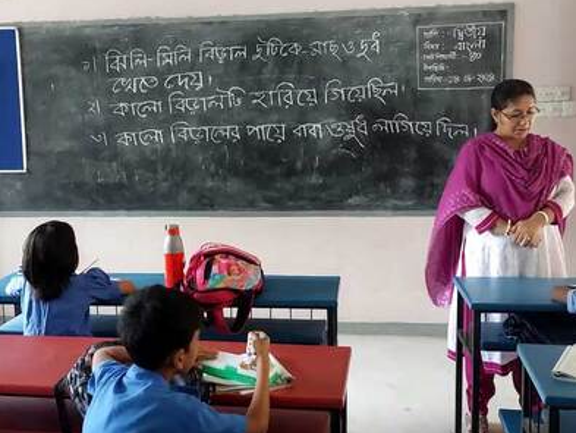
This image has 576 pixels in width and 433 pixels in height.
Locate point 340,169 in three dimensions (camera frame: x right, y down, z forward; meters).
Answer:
(0.32, -0.29, 4.76)

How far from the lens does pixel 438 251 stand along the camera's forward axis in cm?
347

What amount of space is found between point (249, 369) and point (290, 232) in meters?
2.82

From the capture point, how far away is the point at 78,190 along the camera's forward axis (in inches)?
194

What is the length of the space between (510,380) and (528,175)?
4.48ft

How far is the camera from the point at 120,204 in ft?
16.2

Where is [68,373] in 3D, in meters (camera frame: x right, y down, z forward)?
(-0.60, 0.43, 2.09)

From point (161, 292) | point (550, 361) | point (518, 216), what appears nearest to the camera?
point (161, 292)

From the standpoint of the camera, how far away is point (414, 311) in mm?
4868

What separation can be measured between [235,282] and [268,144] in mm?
2036

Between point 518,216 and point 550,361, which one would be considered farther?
point 518,216

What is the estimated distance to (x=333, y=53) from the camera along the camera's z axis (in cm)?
464

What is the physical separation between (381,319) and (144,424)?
3454 millimetres

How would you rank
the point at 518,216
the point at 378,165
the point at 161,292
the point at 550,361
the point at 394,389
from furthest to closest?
the point at 378,165, the point at 394,389, the point at 518,216, the point at 550,361, the point at 161,292

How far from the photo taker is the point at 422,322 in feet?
16.0

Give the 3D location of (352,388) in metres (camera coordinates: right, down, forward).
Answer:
(0.33, 0.87, 3.94)

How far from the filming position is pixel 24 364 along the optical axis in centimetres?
222

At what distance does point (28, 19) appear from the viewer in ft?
15.8

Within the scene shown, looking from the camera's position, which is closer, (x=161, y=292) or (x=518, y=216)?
(x=161, y=292)

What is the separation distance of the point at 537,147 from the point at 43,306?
6.65ft

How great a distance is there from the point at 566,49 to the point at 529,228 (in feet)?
6.00

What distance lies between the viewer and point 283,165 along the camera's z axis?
4.79 metres
